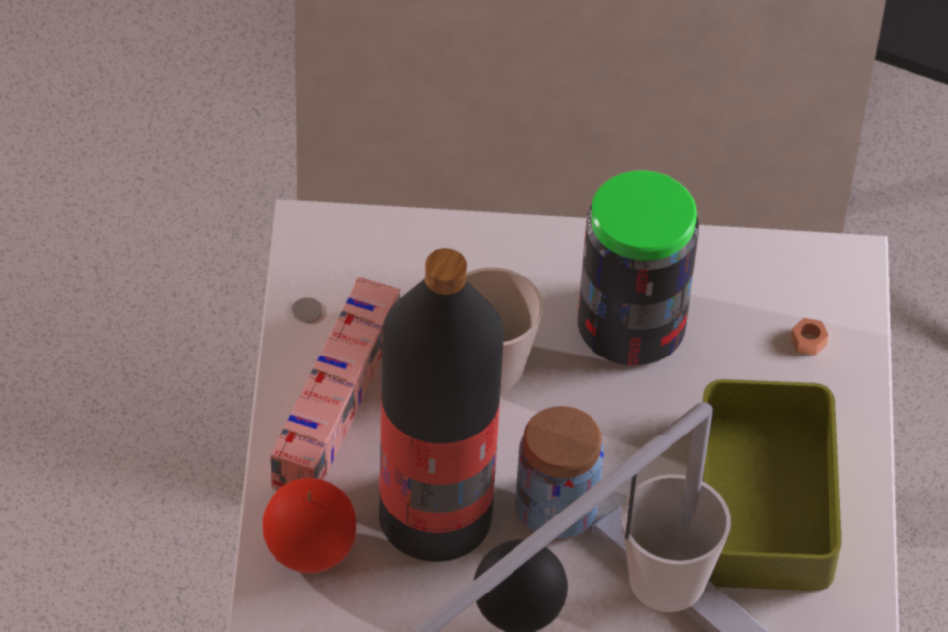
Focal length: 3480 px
1. What's the depth to the box at (334, 386)? Reply in plain English.
Along the camera's viewing axis, the box at (334, 386) is 273 cm out.
2. Determine whether the jar at (558, 466) is positioned at a distance of less than 550 cm from the camera. True or false?
True.
3. Roughly how far is the tray at (775, 483) from the box at (334, 386) in the actual scene? Reply in plain English.
distance from the tray at (775, 483) to the box at (334, 386) is roughly 35 cm
4. Am I right that the tray at (775, 483) is closer to the camera than the spot at pixel (171, 248), or not? True or false?
True.
